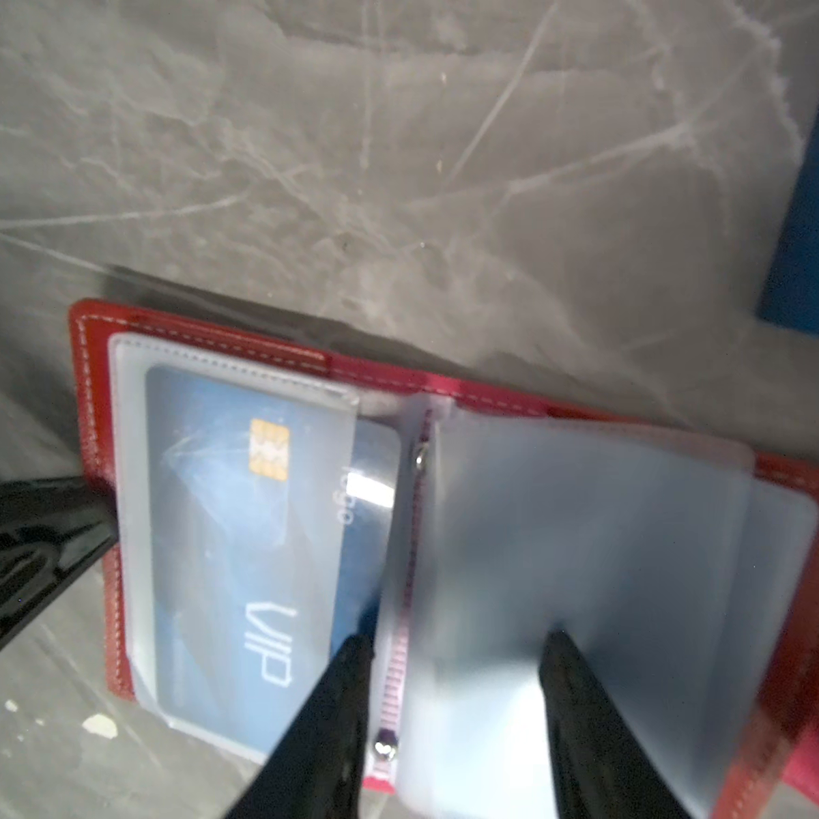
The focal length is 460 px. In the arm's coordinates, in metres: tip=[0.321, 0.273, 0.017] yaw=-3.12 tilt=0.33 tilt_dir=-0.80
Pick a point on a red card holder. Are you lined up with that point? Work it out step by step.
Red card holder: pixel (811, 743)
Going straight down, the gripper lands at: (442, 657)
Gap right in the picture ≈ 0.071 m
Gap up in the picture ≈ -0.008 m
Picture right, in the arm's axes = (cos(yaw), sin(yaw)) = (cos(-3.12), sin(-3.12)) = (-1.000, -0.022)
Picture up, in the arm's axes = (-sin(yaw), cos(yaw)) = (0.022, -1.000)
Move = gap right × picture right + gap up × picture up = 0.071 × (-1.000, -0.022) + (-0.008) × (0.022, -1.000) = (-0.071, 0.006) m
New position = tip + move = (0.321, 0.273) + (-0.071, 0.006) = (0.250, 0.279) m
Distance to move = √((-0.071)² + 0.006²) = 0.071 m
Lined up (within 0.02 m)? 0.071 ≥ 0.02, so no
